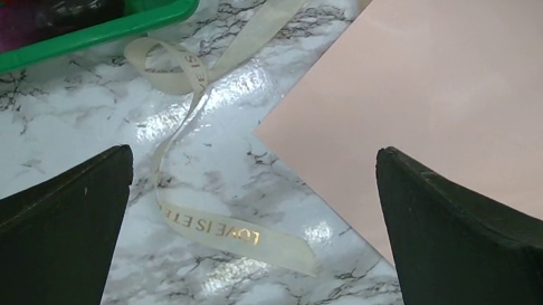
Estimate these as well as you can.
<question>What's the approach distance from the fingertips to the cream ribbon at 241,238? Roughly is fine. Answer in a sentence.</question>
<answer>To be level with the cream ribbon at 241,238, the gripper must still advance 5 cm.</answer>
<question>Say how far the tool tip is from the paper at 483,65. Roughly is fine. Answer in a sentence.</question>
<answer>The distance from the fingertips to the paper at 483,65 is 27 cm.</answer>
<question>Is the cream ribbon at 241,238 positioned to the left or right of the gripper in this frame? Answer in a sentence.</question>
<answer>The lateral correction needed for the cream ribbon at 241,238 is to the left.</answer>
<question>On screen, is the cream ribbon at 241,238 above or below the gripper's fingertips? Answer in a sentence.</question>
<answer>In the shot, the cream ribbon at 241,238 is below the gripper's fingertips.</answer>
